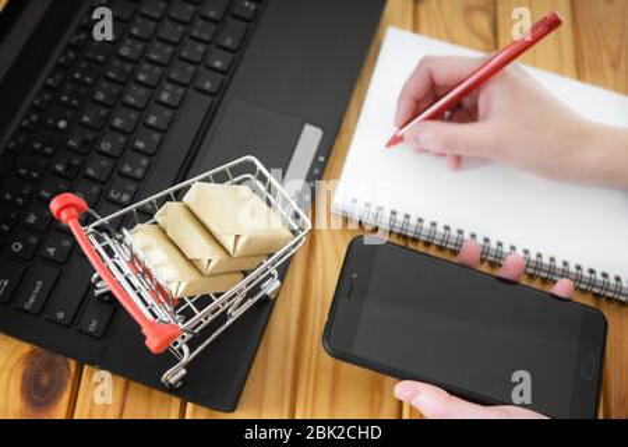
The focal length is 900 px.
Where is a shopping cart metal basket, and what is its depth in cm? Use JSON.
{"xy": [145, 280], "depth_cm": 43.0}
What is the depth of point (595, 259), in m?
0.53
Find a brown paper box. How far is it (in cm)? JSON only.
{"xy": [177, 264], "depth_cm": 41.9}
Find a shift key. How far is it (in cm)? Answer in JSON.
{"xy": [70, 292], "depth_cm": 47.6}
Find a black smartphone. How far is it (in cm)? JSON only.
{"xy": [466, 333], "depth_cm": 49.3}
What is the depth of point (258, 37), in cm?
55.0
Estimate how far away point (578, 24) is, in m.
0.60
